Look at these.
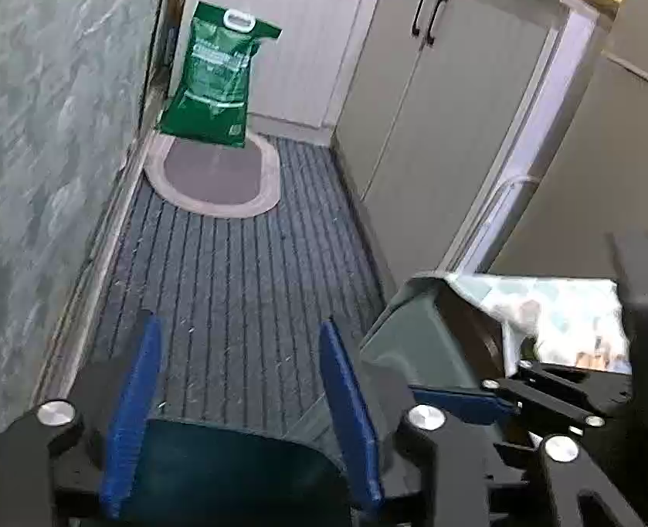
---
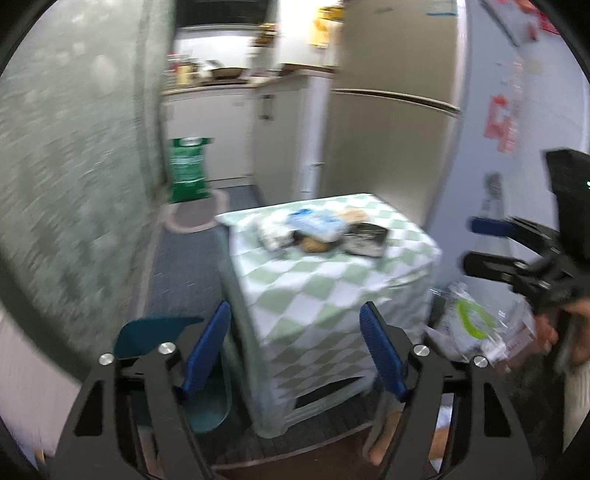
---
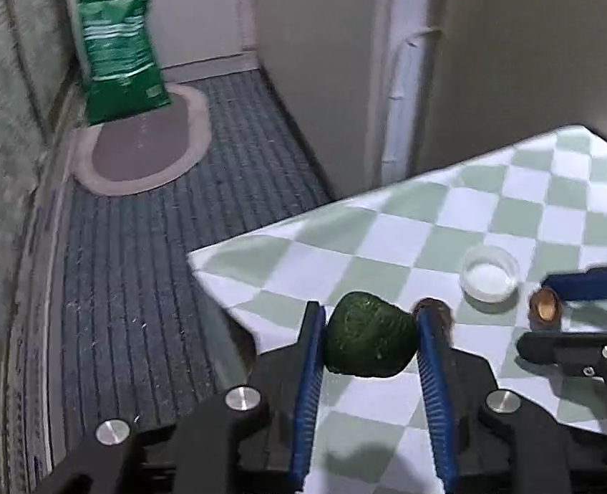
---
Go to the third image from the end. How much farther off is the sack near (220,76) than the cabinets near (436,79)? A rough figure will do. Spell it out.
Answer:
thirty-four centimetres
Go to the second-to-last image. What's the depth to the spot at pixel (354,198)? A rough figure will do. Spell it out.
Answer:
forty-three centimetres
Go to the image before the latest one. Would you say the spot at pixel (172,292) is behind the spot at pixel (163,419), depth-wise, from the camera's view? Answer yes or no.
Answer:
yes
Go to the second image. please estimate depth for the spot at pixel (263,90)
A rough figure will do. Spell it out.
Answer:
ninety-eight centimetres
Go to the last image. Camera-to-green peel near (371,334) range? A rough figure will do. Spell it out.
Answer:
eleven centimetres
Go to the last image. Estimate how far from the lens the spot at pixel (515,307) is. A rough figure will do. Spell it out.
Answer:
twenty centimetres
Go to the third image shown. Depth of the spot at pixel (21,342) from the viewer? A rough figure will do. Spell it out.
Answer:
fifty-seven centimetres
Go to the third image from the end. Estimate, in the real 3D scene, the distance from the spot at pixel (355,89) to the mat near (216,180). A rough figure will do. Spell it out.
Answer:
fifty-six centimetres
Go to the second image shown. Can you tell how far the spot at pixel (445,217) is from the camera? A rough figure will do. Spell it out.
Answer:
thirty-eight centimetres
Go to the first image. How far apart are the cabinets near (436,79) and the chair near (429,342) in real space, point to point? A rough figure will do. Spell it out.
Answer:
seventy-four centimetres
